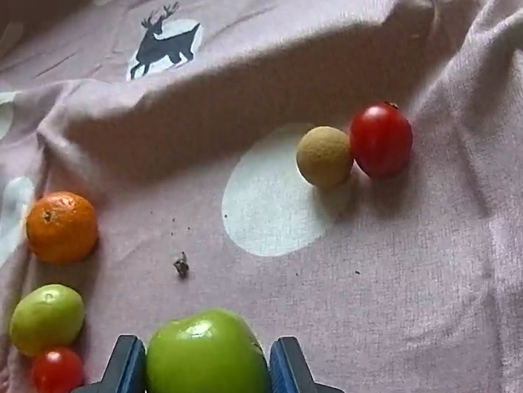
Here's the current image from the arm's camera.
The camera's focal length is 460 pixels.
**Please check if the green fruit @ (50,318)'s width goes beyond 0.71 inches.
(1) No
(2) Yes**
2

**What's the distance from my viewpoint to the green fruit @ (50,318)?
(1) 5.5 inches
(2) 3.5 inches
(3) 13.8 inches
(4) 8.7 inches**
4

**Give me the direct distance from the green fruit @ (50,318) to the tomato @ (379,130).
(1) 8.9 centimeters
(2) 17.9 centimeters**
2

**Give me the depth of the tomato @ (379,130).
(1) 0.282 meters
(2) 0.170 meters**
2

